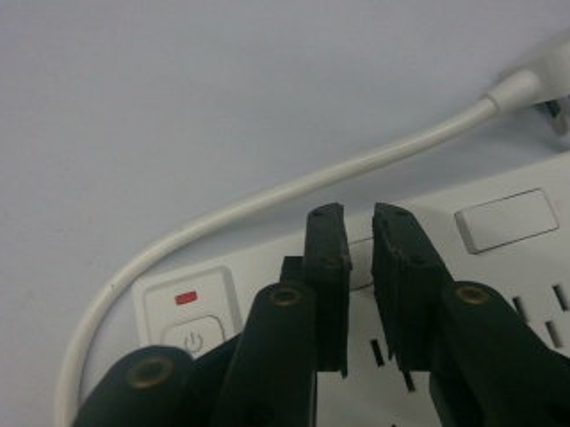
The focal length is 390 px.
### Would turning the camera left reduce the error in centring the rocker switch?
No.

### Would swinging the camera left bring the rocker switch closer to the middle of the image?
No.

